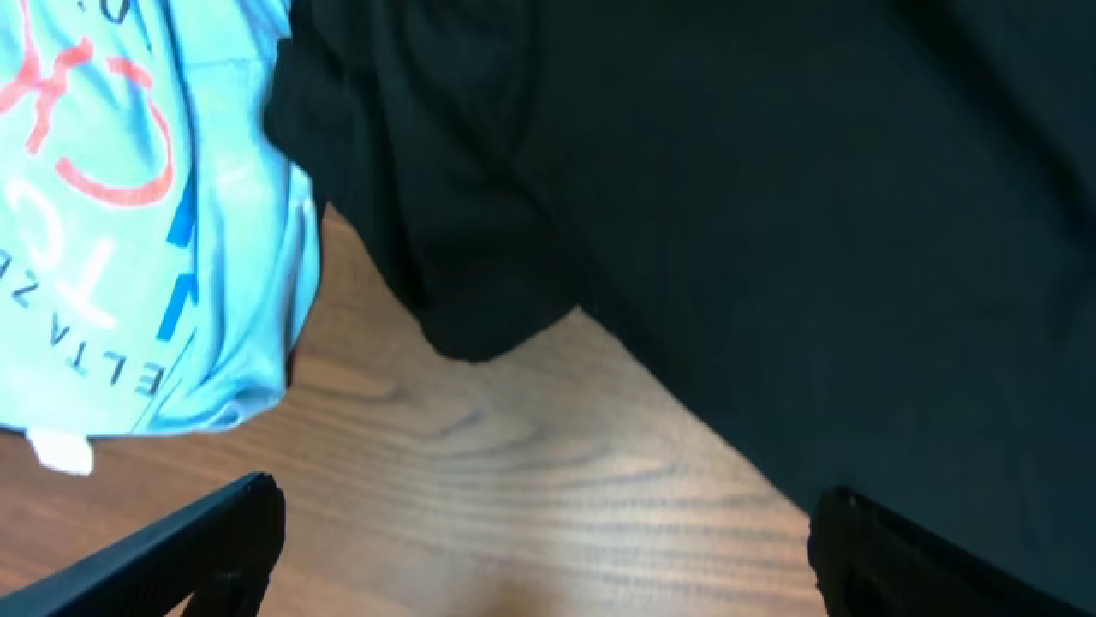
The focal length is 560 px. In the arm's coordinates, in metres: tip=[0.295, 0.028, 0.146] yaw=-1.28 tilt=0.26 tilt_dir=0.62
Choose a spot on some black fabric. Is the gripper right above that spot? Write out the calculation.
Black fabric: pixel (781, 177)
Where the gripper would land: (578, 315)
Error right in the picture ≈ 0.082 m
Error up in the picture ≈ 0.060 m
Picture right, in the arm's axes = (cos(yaw), sin(yaw)) = (cos(-1.28), sin(-1.28)) = (0.287, -0.958)
Picture up, in the arm's axes = (-sin(yaw), cos(yaw)) = (0.958, 0.287)
Move = error right * picture right + error up * picture up = 0.082 * (0.287, -0.958) + 0.060 * (0.958, 0.287) = (0.081, -0.061) m
Target = tip + move = (0.295, 0.028) + (0.081, -0.061) = (0.376, -0.033) m
Distance to move = sqrt(0.081^2 + (-0.061)^2) = 0.101 m
Lined up (within 0.02 m)? 0.101 >= 0.02, so no
